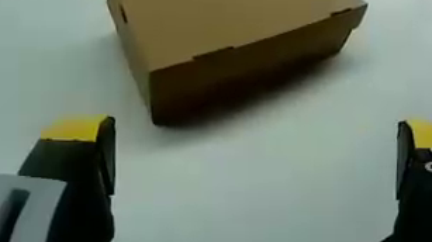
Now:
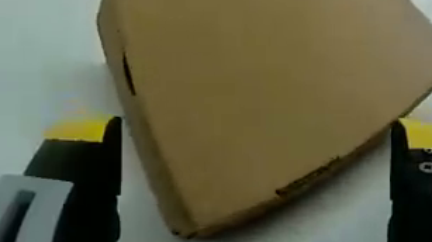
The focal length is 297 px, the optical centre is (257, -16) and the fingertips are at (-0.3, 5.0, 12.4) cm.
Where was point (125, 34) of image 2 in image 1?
[125, 4]
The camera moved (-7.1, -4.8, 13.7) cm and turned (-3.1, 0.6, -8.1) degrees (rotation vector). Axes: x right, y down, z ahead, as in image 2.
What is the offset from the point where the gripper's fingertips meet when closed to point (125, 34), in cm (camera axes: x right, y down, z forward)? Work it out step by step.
In image 1: (125, 4)
Lens distortion: too large to triangulate
Depth by eye ≈ 14.8 cm
Right of the camera ≈ -7.1 cm
Down from the camera ≈ 2.7 cm
Offset = (right, down, depth) − fingertips = (-7.1, 2.7, 14.8) − (-0.3, 5.0, 12.4) = (-6.8, -2.3, 2.4) cm
Between the fingers? no
